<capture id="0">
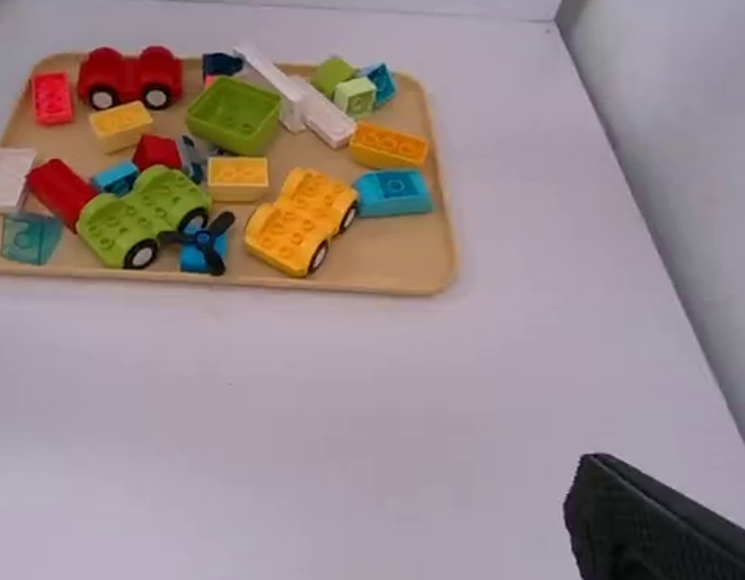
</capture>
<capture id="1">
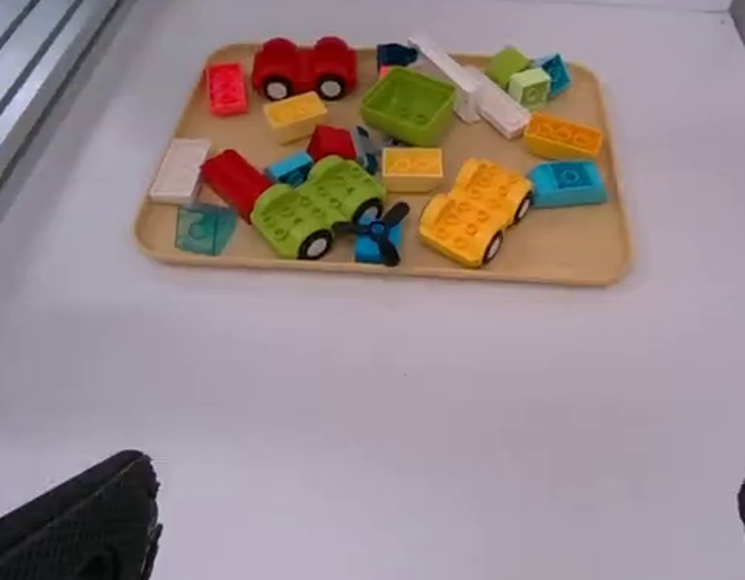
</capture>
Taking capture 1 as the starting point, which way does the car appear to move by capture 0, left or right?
left
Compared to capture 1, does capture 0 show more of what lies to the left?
no
